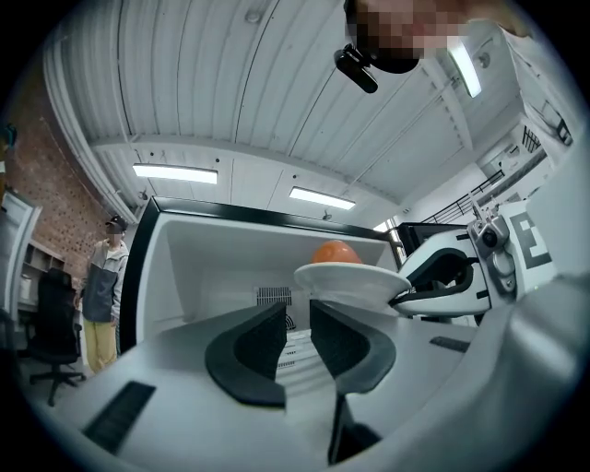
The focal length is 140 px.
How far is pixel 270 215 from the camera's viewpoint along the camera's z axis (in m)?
0.17

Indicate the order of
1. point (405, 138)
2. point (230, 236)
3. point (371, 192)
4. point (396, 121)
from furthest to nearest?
1. point (371, 192)
2. point (405, 138)
3. point (396, 121)
4. point (230, 236)

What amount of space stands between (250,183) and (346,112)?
1.70m

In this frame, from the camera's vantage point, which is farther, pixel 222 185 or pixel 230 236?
pixel 222 185

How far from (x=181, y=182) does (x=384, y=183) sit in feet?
12.00

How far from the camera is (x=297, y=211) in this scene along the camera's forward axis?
3.02m

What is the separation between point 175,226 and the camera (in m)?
0.12

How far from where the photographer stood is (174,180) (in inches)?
68.82

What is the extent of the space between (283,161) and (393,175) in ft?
6.56

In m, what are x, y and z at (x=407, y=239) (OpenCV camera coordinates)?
(0.214, 0.007, 0.228)

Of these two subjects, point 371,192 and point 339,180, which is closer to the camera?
point 339,180

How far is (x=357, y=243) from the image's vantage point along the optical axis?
0.23m

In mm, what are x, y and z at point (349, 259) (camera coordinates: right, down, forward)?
(48, 22, 121)

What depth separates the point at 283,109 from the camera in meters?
1.19

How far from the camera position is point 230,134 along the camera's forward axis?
4.427 ft

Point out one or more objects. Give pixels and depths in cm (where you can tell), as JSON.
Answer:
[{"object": "plate", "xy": [349, 277]}, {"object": "food", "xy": [334, 252], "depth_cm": 12.3}, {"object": "person", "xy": [104, 277]}]

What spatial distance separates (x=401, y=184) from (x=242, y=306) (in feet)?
10.78

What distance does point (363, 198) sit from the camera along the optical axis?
2751 mm
